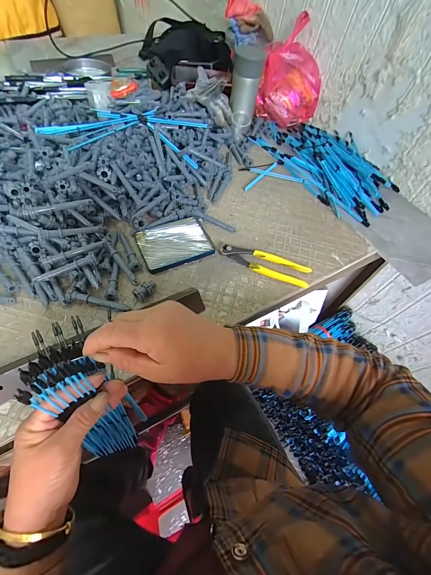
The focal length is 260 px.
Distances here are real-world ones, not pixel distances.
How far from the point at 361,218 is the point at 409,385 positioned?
0.402m

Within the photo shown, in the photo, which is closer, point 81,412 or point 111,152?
point 81,412

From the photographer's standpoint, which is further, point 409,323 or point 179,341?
point 409,323

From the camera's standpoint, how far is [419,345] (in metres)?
0.711

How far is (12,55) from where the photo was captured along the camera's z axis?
0.816 metres

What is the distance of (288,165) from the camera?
0.657 meters

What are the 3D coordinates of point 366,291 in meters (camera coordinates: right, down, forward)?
(0.463, 0.013, 0.811)

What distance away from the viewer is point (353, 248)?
523 mm

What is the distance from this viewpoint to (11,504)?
0.224 metres

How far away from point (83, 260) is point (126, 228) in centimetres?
12.4

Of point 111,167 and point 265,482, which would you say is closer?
point 265,482

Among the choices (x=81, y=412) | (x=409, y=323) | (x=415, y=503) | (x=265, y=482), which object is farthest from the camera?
(x=409, y=323)

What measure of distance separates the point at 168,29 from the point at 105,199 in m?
0.758

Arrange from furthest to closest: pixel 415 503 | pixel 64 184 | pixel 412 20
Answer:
pixel 412 20, pixel 64 184, pixel 415 503

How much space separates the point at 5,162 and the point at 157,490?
1007mm

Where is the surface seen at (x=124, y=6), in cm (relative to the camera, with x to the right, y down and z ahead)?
(-54.1, -166.2, 156.3)

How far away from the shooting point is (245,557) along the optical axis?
214 millimetres

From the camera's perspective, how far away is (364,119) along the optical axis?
64.3 centimetres

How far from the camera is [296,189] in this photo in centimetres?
62.5

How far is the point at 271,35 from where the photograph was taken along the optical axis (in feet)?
2.484

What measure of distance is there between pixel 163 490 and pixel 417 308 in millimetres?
955

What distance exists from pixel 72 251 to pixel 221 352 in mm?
313

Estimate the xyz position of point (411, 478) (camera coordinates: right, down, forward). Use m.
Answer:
(0.154, 0.150, 0.207)
